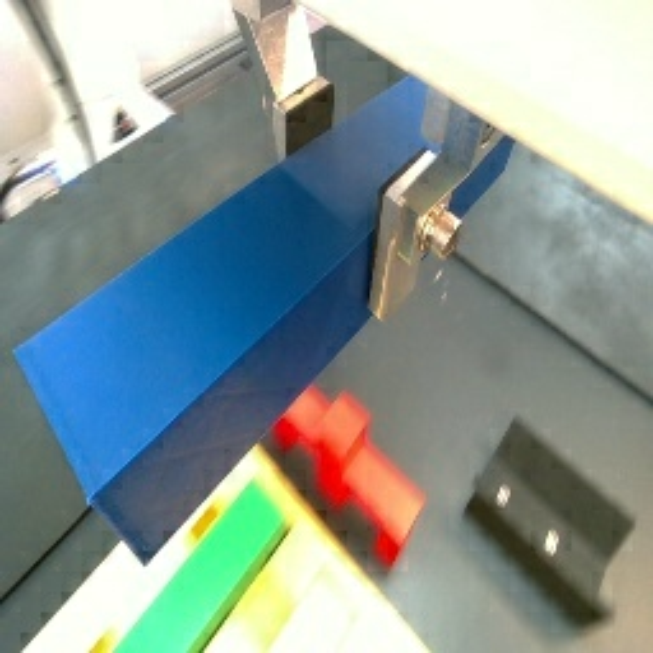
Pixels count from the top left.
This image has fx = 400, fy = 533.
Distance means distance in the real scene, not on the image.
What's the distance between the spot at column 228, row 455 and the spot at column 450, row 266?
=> approximately 49.3 centimeters
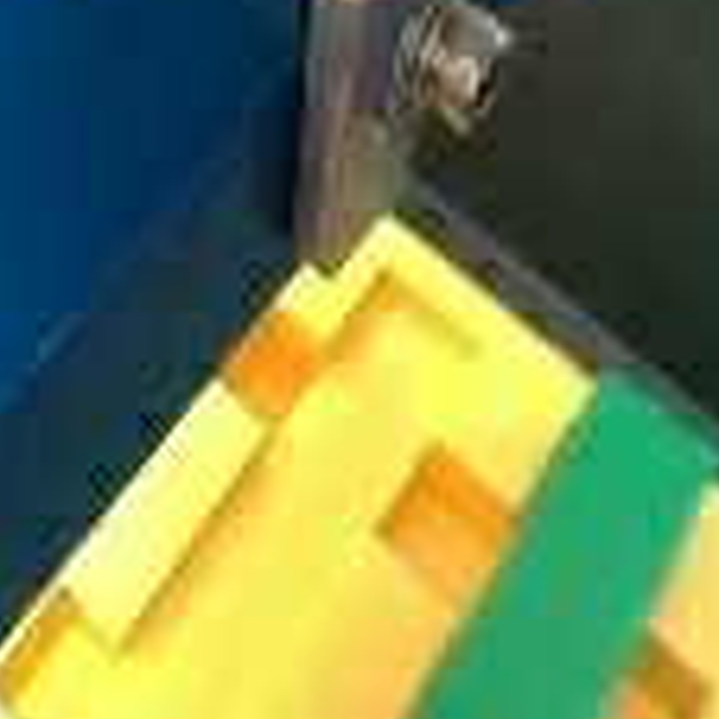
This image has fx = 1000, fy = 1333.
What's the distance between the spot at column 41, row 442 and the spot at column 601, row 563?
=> approximately 19.8 centimeters
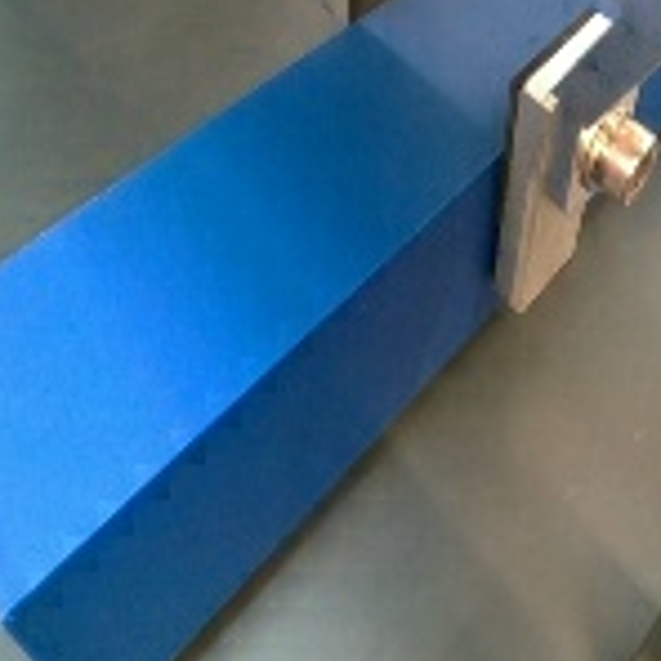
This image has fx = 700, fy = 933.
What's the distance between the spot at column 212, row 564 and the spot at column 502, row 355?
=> approximately 6.8 centimeters
